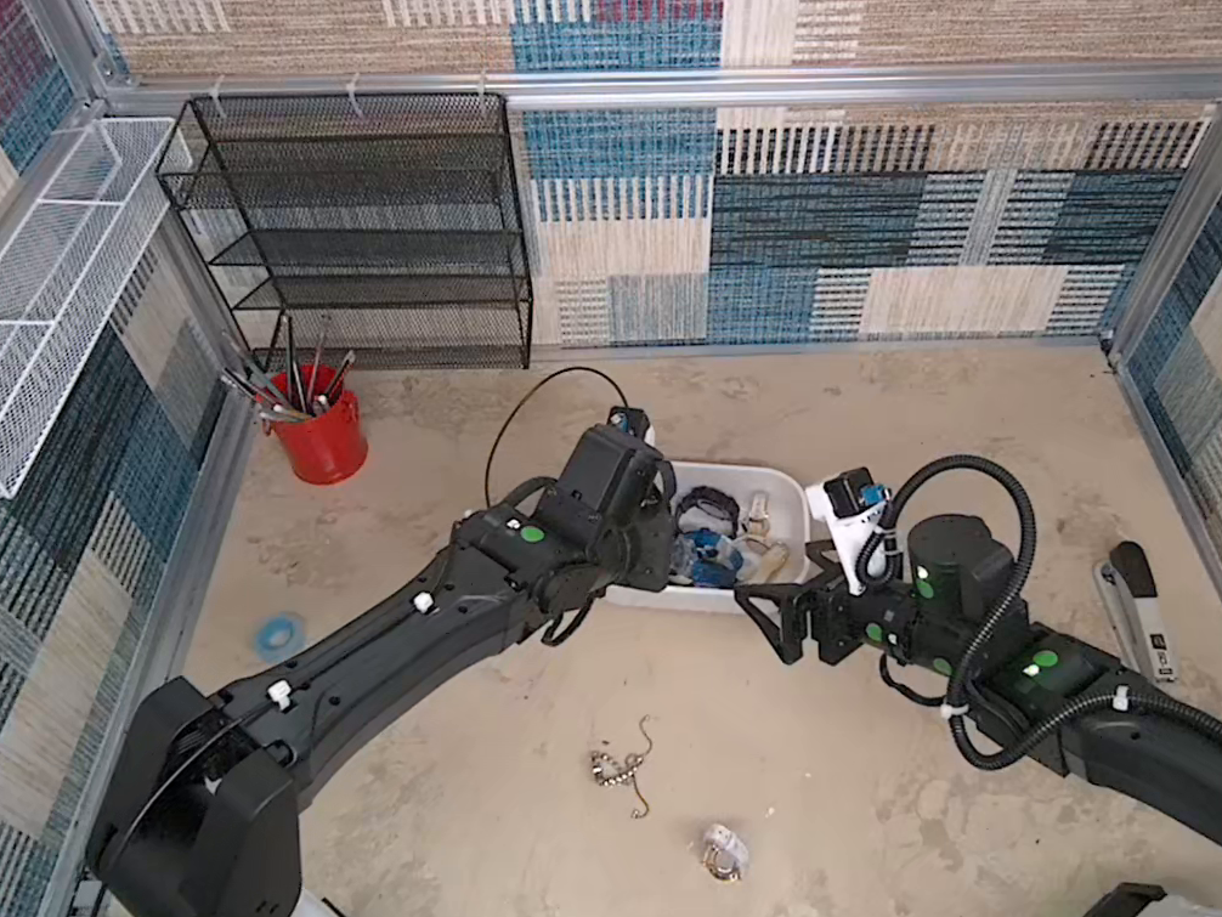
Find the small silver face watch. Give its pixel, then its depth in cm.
(725, 859), 78.8 cm
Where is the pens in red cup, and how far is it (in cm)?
(299, 401), 106.6 cm
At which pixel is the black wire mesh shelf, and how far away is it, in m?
(361, 224), 1.109 m
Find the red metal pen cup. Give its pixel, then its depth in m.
(327, 445), 1.066 m
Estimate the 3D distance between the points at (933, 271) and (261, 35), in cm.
82.1
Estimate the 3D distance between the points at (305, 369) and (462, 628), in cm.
62.0
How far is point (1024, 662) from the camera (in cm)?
62.8
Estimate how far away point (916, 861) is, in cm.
83.2
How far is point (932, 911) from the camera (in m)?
0.808
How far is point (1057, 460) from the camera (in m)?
1.126
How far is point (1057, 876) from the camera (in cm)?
82.2
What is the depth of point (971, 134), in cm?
103.7
